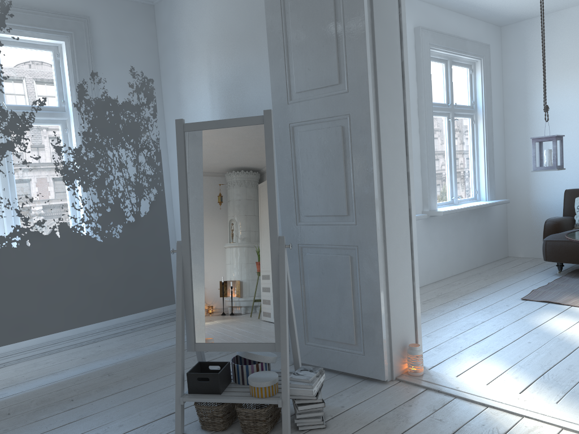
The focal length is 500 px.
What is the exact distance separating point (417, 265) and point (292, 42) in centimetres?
148

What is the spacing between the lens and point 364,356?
2.82 meters

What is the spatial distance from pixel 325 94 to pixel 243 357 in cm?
150

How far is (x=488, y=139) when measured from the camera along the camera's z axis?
5764mm

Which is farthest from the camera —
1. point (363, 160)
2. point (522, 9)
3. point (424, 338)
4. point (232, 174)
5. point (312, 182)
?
point (522, 9)

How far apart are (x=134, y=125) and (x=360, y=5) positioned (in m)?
1.86

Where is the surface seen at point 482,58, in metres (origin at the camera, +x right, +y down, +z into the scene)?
(2.18, -1.89, 5.65)

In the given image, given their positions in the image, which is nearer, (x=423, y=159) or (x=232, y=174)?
(x=232, y=174)

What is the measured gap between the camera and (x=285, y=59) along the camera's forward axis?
2922mm

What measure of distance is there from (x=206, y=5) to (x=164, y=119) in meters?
1.07

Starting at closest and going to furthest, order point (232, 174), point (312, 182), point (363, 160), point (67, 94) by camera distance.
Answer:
point (232, 174) → point (363, 160) → point (312, 182) → point (67, 94)

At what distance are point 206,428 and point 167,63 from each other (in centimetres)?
304

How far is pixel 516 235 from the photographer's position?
6.21 meters

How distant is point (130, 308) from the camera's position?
3.64m

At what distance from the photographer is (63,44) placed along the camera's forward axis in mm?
3822

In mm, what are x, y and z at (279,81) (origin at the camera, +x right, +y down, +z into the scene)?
(-59, -856, 2968)

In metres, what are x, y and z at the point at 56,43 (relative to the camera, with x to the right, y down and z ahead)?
(-1.78, -1.39, 3.82)

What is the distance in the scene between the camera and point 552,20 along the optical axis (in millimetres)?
5633

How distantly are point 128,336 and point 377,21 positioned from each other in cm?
298

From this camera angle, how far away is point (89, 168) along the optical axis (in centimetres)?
342

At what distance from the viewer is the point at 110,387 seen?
9.83 feet

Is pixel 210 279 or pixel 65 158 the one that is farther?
pixel 65 158

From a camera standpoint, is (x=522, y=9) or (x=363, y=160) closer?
(x=363, y=160)
